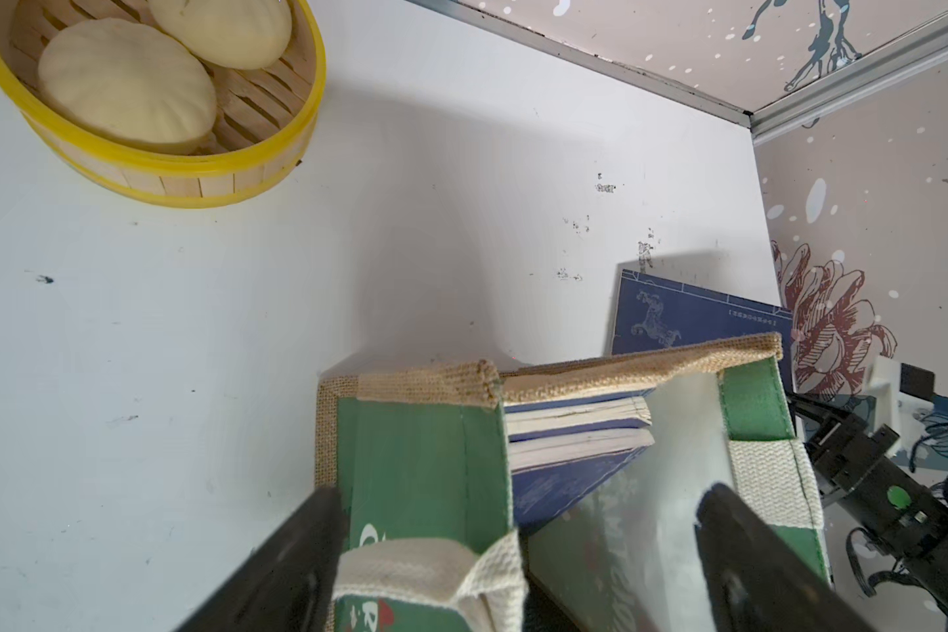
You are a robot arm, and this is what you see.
To approach the white handle strap @ (435, 573) from the side away from the navy blue paperback @ (671, 313), do I come in from the left or right, in the camera view?
Left.

Trimming the picture from its right side, which would disappear sooner: the navy blue paperback @ (671, 313) or the white handle strap @ (435, 573)?
The navy blue paperback.

Reading the image from its top edge downward, does the white handle strap @ (435, 573) come after the navy blue paperback @ (671, 313)?
Yes.

Rotating the picture 90 degrees counterclockwise, which would sit farther right, the white handle strap @ (435, 573) or the navy blue paperback @ (671, 313)?
The white handle strap.

Imagine walking toward the camera from a point far beyond both objects along its line of sight. Which would you reach second, the navy blue paperback @ (671, 313) or the white handle strap @ (435, 573)?
The white handle strap.

